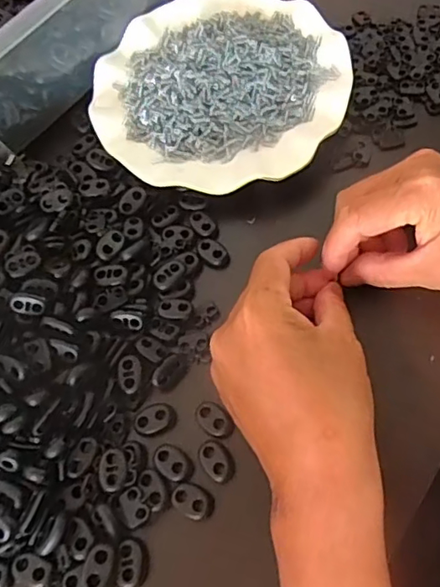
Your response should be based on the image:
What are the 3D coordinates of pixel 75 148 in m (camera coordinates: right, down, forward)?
(-0.103, -0.108, 0.418)

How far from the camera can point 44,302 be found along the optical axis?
0.341m

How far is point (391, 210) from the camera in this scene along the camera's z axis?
0.276 m

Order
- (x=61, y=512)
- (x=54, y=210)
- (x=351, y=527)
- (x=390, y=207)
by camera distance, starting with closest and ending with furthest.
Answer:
(x=351, y=527) → (x=390, y=207) → (x=61, y=512) → (x=54, y=210)

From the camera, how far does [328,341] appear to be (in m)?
0.277

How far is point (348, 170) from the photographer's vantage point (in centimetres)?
37.1

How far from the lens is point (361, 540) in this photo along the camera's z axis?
0.762ft

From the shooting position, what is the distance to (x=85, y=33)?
42.0cm

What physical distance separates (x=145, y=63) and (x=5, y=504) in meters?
0.305

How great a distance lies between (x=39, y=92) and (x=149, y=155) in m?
0.098

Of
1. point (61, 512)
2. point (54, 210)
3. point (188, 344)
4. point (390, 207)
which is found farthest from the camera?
point (54, 210)

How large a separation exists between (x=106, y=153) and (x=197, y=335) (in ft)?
0.482

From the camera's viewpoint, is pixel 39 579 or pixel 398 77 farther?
pixel 398 77

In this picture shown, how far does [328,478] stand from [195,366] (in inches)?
4.80

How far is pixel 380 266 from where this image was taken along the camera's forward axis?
1.016 feet

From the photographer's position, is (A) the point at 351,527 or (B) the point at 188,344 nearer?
(A) the point at 351,527

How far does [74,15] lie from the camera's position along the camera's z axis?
416 millimetres

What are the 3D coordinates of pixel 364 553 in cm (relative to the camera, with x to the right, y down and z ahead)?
(5.9, 10.3, 23.1)

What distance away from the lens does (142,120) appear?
39.5cm

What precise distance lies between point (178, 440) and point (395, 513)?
123mm

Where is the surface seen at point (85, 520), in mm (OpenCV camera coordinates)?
(-66, 114, 311)

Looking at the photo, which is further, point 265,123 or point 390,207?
point 265,123

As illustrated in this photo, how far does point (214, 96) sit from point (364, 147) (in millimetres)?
111
